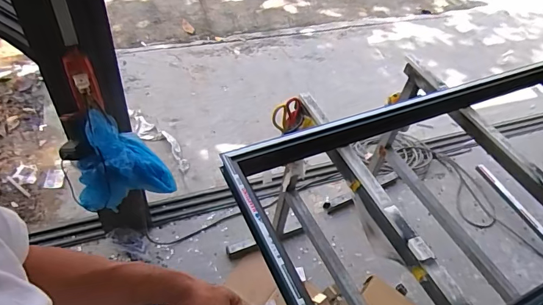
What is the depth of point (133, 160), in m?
1.071
